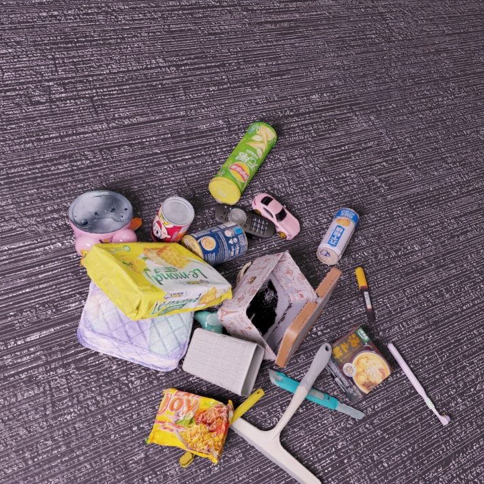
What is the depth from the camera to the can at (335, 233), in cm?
135.2
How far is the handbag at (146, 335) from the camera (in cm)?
108.3
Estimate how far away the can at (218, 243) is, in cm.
121.6
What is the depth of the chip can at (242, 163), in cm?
135.3
